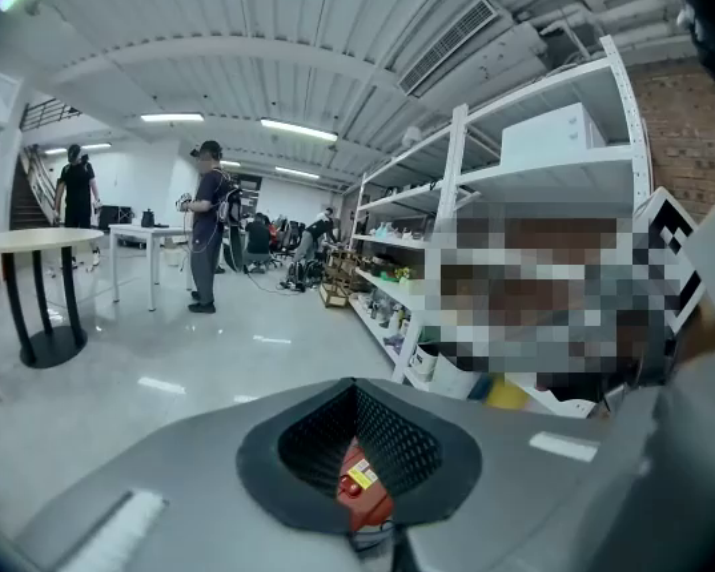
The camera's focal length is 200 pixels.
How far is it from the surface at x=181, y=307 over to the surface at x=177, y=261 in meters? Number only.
2.13
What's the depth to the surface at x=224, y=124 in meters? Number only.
2.84
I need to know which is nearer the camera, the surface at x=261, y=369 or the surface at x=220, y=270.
surface at x=261, y=369
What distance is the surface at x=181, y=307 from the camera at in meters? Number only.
1.62
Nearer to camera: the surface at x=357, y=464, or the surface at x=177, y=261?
surface at x=357, y=464
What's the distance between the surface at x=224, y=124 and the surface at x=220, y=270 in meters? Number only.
2.94
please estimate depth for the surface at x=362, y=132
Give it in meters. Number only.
3.11
